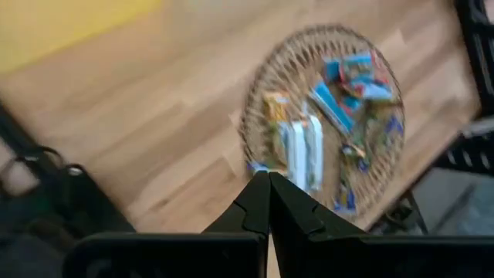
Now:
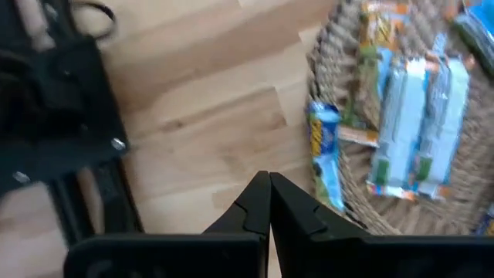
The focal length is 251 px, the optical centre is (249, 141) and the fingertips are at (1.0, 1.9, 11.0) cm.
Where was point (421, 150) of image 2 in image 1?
[310, 170]
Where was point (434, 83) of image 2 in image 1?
[306, 132]
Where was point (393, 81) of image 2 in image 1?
[288, 136]
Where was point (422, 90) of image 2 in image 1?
[302, 138]
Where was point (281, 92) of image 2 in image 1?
[228, 158]
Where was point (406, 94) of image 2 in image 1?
[296, 141]
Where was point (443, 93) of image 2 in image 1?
[312, 137]
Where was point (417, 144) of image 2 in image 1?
[307, 167]
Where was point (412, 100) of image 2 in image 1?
[299, 144]
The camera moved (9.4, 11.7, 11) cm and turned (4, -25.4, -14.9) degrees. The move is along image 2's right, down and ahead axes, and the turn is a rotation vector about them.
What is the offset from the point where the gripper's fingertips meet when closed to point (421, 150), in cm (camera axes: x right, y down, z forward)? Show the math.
Match in image 1: (310, 170)
Lens distortion: small
Without the rotation = (310, 170) rotated by (-4, 25.4, 14.9) degrees = (437, 233)
Shift in y = 233 - 150 = 83 px
Pixels from centre = 233 - 141 = 92 px
Depth = (focal length · move down - pixels from centre · move ahead) / shift = (251 · 11.7 - 92 · 11) / 83 = (2936.7 - 1012) / 83 = 1924.7 / 83 = 23.2 cm
Right of the camera ≈ 16.2 cm
Down from the camera ≈ 0.9 cm
Offset = (right, down, depth) - fingertips = (16.2, 0.9, 23.2) - (1.0, 1.9, 11.0) = (15.2, -1.0, 12.2) cm
Between the fingers? no
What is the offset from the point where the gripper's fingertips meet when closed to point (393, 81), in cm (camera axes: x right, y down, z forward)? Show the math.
Match in image 1: (288, 136)
Lens distortion: small
Without the rotation = (288, 136) rotated by (-4, 25.4, 14.9) degrees = (416, 183)
Shift in y = 183 - 81 = 102 px
Pixels from centre = 183 - 141 = 42 px
Depth = (focal length · move down - pixels from centre · move ahead) / shift = (251 · 11.7 - 42 · 11) / 102 = (2936.7 - 462) / 102 = 2474.7 / 102 = 24.3 cm
Right of the camera ≈ 14.1 cm
Down from the camera ≈ -5.8 cm
Offset = (right, down, depth) - fingertips = (14.1, -5.8, 24.3) - (1.0, 1.9, 11.0) = (13.1, -7.7, 13.3) cm
Between the fingers? no
